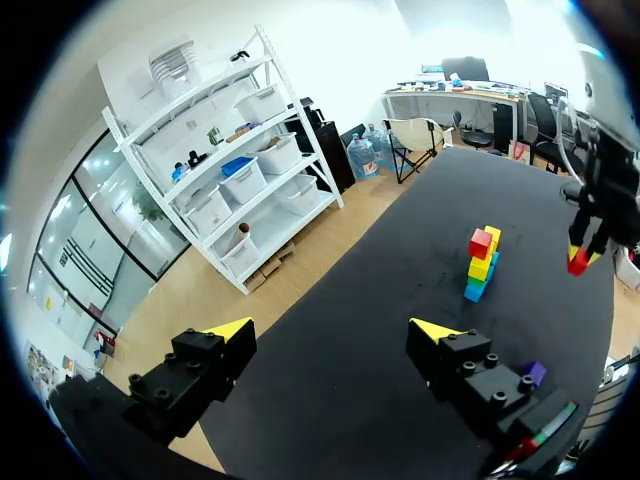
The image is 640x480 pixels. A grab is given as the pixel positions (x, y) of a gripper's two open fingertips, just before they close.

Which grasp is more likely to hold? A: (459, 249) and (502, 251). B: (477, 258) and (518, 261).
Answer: A

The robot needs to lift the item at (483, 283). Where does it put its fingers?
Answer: [[469, 238], [498, 251]]

